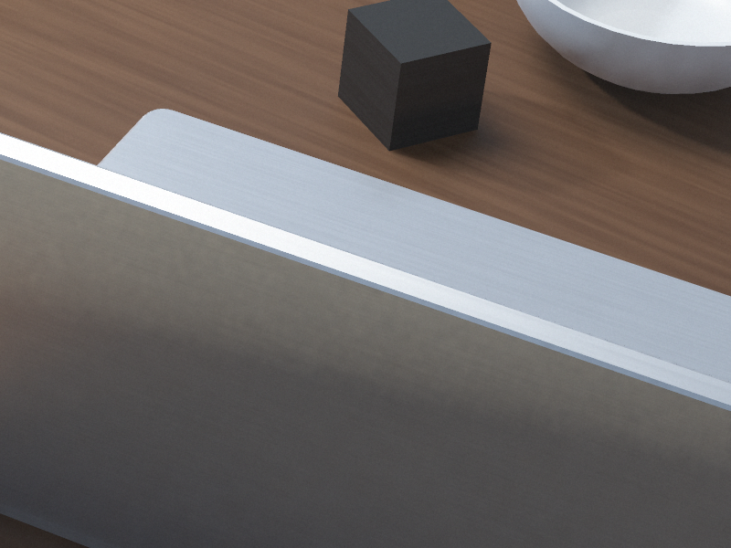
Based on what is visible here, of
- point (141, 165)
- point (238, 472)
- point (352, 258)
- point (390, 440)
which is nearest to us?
point (352, 258)

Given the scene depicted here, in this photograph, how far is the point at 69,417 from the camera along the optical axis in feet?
2.71

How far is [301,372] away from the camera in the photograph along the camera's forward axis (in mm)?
740

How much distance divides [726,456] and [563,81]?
1.637 ft

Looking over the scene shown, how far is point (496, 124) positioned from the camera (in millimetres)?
1130

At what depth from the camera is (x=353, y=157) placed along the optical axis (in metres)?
1.10

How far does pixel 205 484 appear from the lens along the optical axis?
82.4 centimetres

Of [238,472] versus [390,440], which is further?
[238,472]

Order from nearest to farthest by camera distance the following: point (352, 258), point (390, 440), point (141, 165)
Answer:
point (352, 258)
point (390, 440)
point (141, 165)

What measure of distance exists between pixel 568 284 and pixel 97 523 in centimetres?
23.4

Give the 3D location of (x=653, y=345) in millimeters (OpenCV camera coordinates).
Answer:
(109, 27, 1002)

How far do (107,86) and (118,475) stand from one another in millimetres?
313

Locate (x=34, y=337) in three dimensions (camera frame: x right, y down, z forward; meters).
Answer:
(-0.099, 0.019, 0.792)

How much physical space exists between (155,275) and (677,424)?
152mm

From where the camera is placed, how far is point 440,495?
0.76 m

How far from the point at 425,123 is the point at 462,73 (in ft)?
0.09

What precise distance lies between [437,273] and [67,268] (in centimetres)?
29.6

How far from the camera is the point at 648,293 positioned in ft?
3.37

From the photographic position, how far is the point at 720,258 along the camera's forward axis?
1071 mm

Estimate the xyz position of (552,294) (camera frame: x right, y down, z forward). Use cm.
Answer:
(7.2, 0.8, 102.0)

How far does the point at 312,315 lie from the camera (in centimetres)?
71.2

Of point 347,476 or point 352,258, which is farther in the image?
point 347,476
